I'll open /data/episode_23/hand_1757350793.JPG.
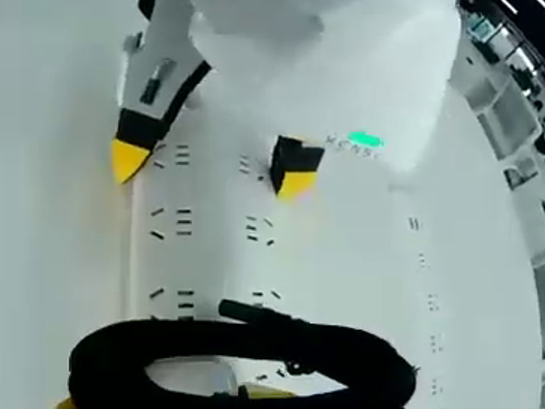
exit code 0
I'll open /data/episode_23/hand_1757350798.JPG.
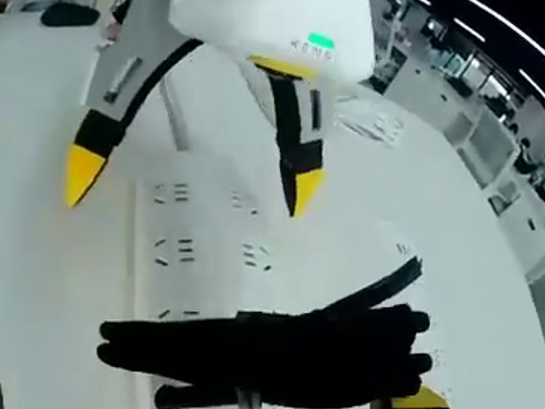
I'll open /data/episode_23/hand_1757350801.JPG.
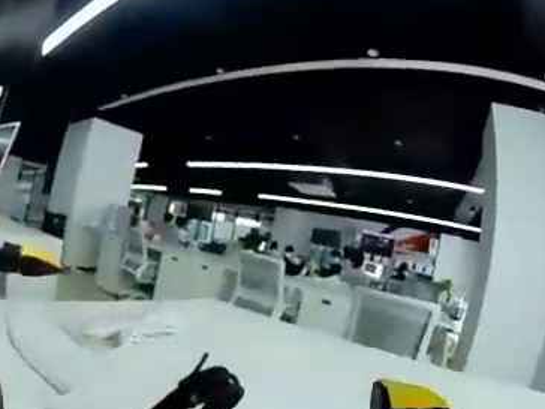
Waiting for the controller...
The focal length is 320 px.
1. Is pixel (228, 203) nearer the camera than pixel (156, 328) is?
no
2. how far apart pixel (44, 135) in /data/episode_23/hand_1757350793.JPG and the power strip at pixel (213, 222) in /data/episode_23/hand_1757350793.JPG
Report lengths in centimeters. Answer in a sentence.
The estimated distance from the power strip at pixel (213, 222) in /data/episode_23/hand_1757350793.JPG to pixel (44, 135) in /data/episode_23/hand_1757350793.JPG is 14.1 centimeters.
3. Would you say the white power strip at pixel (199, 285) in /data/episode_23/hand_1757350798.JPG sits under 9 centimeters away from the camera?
no
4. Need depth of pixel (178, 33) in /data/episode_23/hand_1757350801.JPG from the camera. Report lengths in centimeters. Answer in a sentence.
Pixel (178, 33) in /data/episode_23/hand_1757350801.JPG appears at a camera distance of 257.4 centimeters.
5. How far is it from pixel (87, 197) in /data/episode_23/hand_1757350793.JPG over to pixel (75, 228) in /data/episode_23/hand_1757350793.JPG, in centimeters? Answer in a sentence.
A string stretched from pixel (87, 197) in /data/episode_23/hand_1757350793.JPG to pixel (75, 228) in /data/episode_23/hand_1757350793.JPG would measure 2.3 centimeters.
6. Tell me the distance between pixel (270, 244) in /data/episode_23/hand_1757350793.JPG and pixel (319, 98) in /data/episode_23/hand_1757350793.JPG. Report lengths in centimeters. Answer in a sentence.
The distance from pixel (270, 244) in /data/episode_23/hand_1757350793.JPG to pixel (319, 98) in /data/episode_23/hand_1757350793.JPG is 14.8 centimeters.
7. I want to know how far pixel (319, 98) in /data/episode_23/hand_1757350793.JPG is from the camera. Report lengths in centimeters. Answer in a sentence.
In camera coordinates, pixel (319, 98) in /data/episode_23/hand_1757350793.JPG has a depth of 5.9 centimeters.
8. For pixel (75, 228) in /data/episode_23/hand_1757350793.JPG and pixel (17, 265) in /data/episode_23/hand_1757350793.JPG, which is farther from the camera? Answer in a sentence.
Of the two, pixel (75, 228) in /data/episode_23/hand_1757350793.JPG and pixel (17, 265) in /data/episode_23/hand_1757350793.JPG, the farther is pixel (75, 228) in /data/episode_23/hand_1757350793.JPG.
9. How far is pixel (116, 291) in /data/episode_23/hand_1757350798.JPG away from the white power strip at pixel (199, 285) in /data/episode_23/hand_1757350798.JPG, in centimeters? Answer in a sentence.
The vector from pixel (116, 291) in /data/episode_23/hand_1757350798.JPG to the white power strip at pixel (199, 285) in /data/episode_23/hand_1757350798.JPG has a length of 5.6 centimeters.
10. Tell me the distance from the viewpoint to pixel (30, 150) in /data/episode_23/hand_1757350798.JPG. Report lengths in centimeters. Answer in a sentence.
From the lens, pixel (30, 150) in /data/episode_23/hand_1757350798.JPG is about 20.5 centimeters away.
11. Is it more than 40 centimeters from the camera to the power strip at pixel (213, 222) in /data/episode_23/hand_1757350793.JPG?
no
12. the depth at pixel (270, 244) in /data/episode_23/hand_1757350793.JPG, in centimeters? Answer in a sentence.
The range from the camera to pixel (270, 244) in /data/episode_23/hand_1757350793.JPG is 20.0 centimeters.
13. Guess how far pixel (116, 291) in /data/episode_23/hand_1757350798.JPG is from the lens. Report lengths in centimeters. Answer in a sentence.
Pixel (116, 291) in /data/episode_23/hand_1757350798.JPG sits 17.3 centimeters from the camera.
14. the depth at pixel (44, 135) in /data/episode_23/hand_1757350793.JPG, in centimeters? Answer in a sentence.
Pixel (44, 135) in /data/episode_23/hand_1757350793.JPG has a depth from the camera of 18.1 centimeters.
